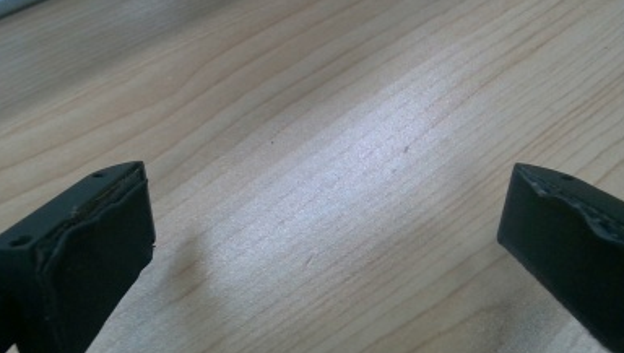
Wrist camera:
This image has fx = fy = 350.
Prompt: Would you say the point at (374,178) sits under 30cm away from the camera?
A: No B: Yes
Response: B

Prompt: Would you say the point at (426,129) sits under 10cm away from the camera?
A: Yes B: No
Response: B

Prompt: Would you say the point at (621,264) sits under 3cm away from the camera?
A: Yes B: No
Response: B

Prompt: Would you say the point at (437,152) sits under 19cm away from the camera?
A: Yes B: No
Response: A

